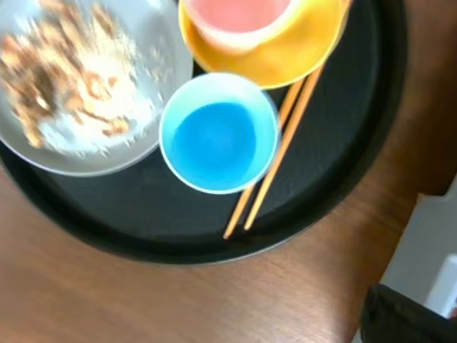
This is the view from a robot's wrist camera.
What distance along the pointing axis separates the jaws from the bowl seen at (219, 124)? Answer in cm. 17.9 cm
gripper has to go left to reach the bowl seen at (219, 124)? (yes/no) No
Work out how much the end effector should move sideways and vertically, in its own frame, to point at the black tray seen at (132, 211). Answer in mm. Left by 39 mm / down by 112 mm
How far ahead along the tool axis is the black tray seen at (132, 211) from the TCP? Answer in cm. 22.1 cm
